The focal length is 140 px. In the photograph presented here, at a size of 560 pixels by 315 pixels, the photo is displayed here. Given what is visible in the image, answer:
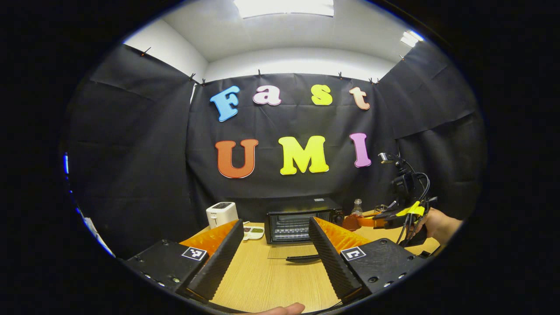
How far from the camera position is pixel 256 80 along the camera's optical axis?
1.069 metres

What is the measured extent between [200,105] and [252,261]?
4.102 feet

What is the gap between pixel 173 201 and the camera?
0.688 m

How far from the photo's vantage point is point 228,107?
99.8 cm

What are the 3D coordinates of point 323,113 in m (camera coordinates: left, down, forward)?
(-0.354, -0.407, 1.006)

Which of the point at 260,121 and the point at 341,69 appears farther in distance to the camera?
the point at 341,69

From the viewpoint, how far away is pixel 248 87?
104.6 centimetres

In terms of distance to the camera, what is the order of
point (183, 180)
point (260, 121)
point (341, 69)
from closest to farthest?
point (183, 180), point (260, 121), point (341, 69)

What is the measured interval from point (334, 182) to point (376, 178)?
1.235 feet

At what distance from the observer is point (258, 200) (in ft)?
2.853

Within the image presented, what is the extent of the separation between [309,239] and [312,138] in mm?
752

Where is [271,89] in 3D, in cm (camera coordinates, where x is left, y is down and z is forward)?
(6.4, -67.7, 105.2)

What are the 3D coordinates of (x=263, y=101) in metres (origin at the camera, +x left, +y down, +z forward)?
(0.120, -0.527, 1.032)

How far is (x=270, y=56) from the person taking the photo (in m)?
1.621

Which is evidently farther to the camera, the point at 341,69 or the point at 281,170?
the point at 341,69

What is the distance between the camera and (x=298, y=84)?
1067 millimetres

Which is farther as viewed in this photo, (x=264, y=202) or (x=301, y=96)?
(x=301, y=96)

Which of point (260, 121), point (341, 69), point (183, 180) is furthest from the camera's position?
point (341, 69)

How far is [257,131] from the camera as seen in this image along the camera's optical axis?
0.984 meters

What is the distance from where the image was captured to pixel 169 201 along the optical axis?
653mm

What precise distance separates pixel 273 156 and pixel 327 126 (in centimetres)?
49.5

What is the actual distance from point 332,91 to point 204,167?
4.199 feet

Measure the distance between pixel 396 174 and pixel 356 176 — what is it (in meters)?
0.432
